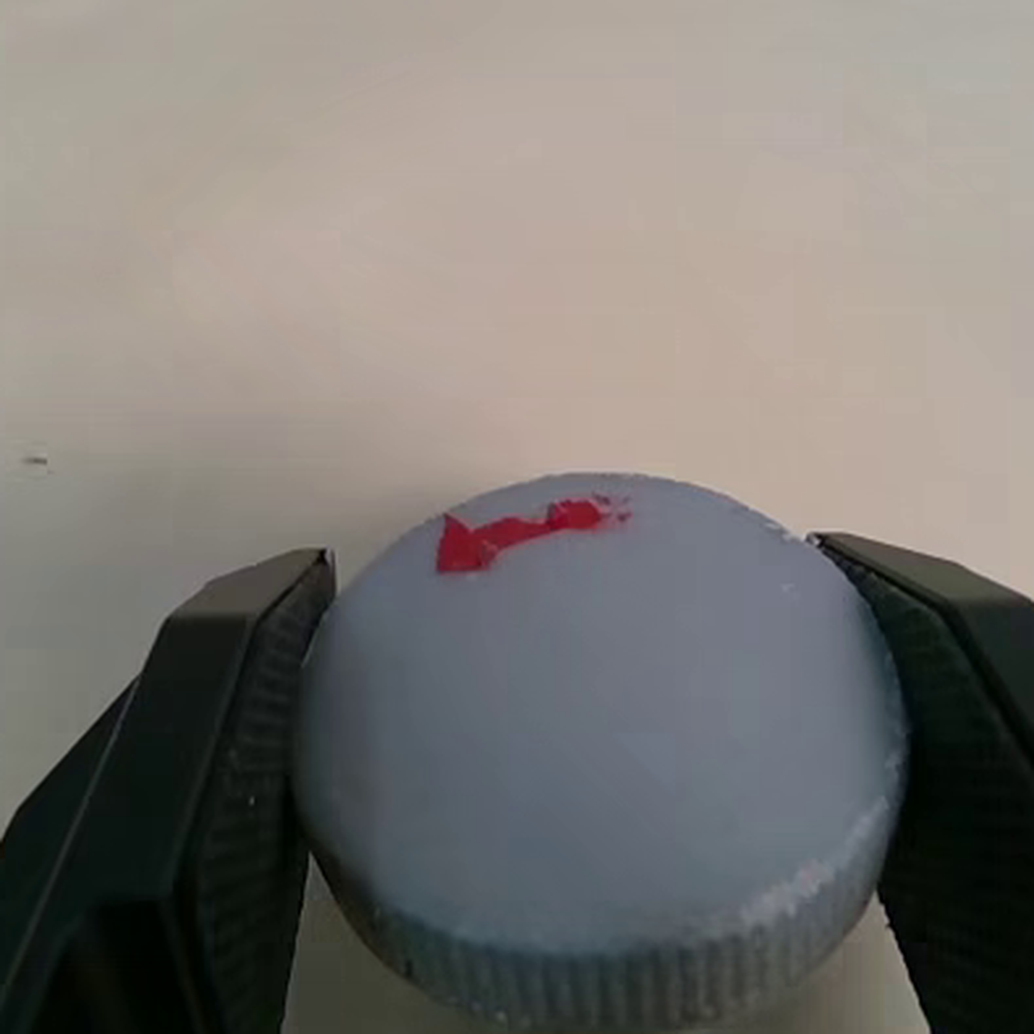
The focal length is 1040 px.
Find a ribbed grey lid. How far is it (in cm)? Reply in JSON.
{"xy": [598, 773], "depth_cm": 6.9}
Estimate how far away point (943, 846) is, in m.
0.070
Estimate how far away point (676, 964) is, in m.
0.063
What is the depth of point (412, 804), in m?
0.070
